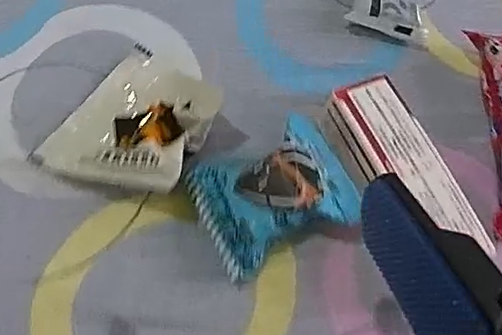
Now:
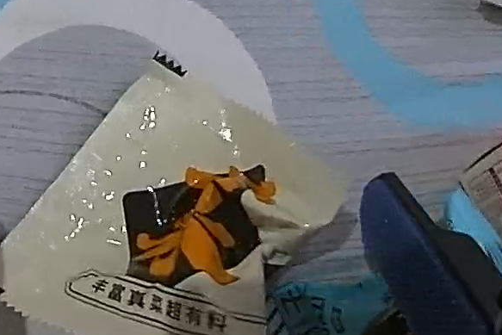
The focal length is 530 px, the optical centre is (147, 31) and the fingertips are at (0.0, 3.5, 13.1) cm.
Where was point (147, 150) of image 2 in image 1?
[128, 95]
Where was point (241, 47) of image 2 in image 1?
[186, 44]
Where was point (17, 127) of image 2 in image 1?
[56, 82]
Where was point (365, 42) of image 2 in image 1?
[265, 43]
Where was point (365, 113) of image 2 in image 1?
[258, 81]
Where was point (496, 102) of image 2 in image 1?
[346, 78]
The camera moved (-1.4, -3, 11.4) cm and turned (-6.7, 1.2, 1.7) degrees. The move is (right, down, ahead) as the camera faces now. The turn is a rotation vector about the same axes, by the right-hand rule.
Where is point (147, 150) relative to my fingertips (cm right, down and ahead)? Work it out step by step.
Same point in image 1: (128, 95)
Lens distortion: small
With the camera's turn undone = (128, 95) rotated by (6.7, -1.2, -1.7) degrees = (118, 33)
Shift in y = 33 - 150 = -117 px
Pixels from centre = 33 - 31 = 2 px
Depth = (focal length * move down - pixels from centre * move ahead) / shift = (530 * (-3) - 2 * 11.4) / (-117) = (-1590 - 22.8) / (-117) = -1612.8 / (-117) = 13.8 cm
Right of the camera = (x - centre x) * depth / focal length = (147 - 147) * 13.8 / 530 = 0.0 cm
Down from the camera = (y - centre y) * depth / focal length = (150 - 31) * 13.8 / 530 = 3.1 cm
From the fingertips = (right, down, depth) - fingertips = (0.0, 3.1, 13.8) - (0.0, 3.5, 13.1) = (0.0, -0.4, 0.7) cm
Would closing now pinch that exact spot? maybe
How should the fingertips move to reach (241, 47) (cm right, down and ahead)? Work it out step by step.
Same point in image 1: (186, 44)
Lens distortion: small
With the camera's turn undone = (186, 44) rotated by (6.7, -1.2, -1.7) degrees = (174, -19)
Shift in x = 174 - 241 = -67 px
Pixels from centre = 174 - 147 = 27 px
Depth = (focal length * move right - pixels from centre * move ahead) / shift = (530 * (-1.4) - 27 * 11.4) / (-67) = (-742 - 307.8) / (-67) = -1049.8 / (-67) = 15.7 cm
Right of the camera = (x - centre x) * depth / focal length = (241 - 147) * 15.7 / 530 = 2.8 cm
Down from the camera = (y - centre y) * depth / focal length = (47 - 31) * 15.7 / 530 = 0.5 cm
From the fingertips = (right, down, depth) - fingertips = (2.8, 0.5, 15.7) - (0.0, 3.5, 13.1) = (2.8, -3.0, 2.6) cm
Would closing now pinch that exact spot? no
